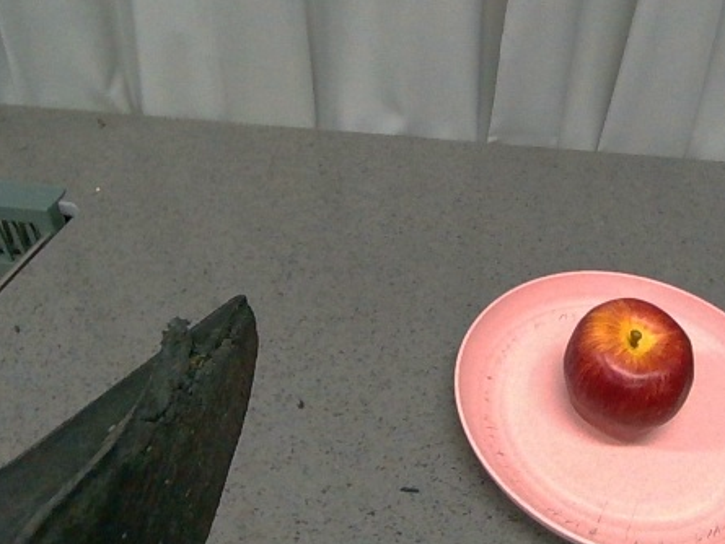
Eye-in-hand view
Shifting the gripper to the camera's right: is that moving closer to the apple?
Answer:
yes
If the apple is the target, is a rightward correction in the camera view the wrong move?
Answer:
no
